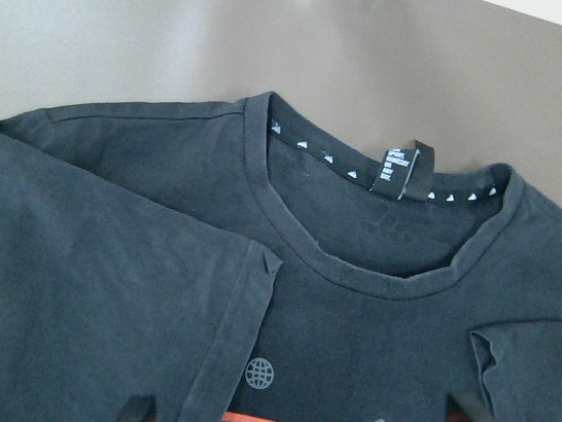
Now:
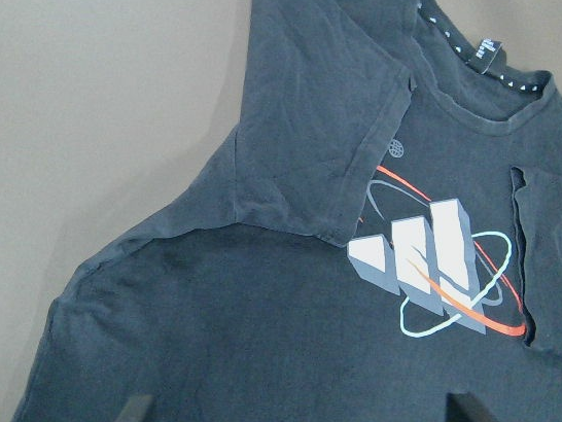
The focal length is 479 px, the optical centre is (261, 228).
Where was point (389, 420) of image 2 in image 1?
out of view
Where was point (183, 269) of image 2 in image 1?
out of view
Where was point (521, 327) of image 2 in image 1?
out of view
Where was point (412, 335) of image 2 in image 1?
out of view
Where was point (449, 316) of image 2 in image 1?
out of view
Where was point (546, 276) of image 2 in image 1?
out of view
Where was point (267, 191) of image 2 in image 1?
out of view
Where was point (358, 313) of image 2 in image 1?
out of view
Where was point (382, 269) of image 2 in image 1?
out of view
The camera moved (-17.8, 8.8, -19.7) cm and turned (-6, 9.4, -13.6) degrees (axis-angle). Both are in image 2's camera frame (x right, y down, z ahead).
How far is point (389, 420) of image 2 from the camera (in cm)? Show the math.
In image 1: out of view, so can't triangulate
Depth by eye ≈ 38.0 cm
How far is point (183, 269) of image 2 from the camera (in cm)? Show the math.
In image 1: out of view, so can't triangulate
Depth by eye ≈ 33.2 cm
